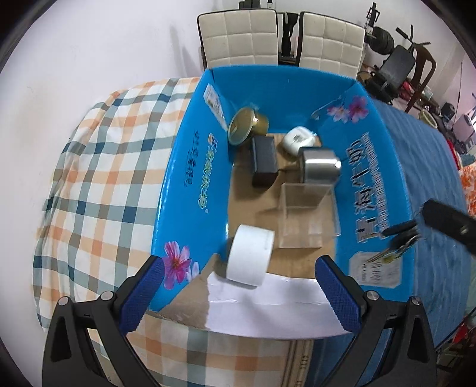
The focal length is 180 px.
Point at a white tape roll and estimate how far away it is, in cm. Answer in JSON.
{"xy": [250, 257], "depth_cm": 17.0}
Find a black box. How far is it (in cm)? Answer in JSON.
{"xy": [263, 161], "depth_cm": 21.8}
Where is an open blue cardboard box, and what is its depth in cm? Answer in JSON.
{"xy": [190, 167], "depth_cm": 19.1}
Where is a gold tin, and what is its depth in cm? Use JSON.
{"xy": [247, 125], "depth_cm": 23.5}
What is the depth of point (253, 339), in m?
0.195
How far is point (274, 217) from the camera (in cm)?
24.8
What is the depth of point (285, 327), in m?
0.126
